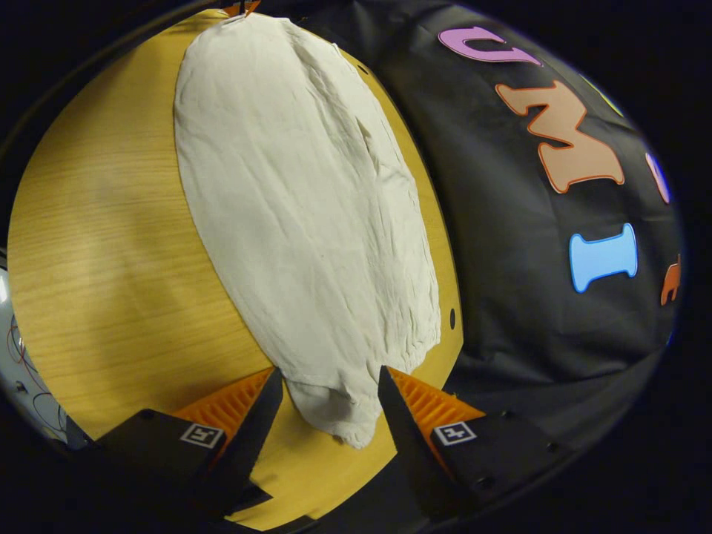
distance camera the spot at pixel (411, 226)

Around 35.9 centimetres.

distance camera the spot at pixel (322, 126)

Around 21.1 centimetres.

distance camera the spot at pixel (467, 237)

Around 60.3 centimetres.

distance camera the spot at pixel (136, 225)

Around 7.8 centimetres.

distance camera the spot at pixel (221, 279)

Around 11.8 centimetres.

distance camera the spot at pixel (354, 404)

Around 17.0 centimetres.

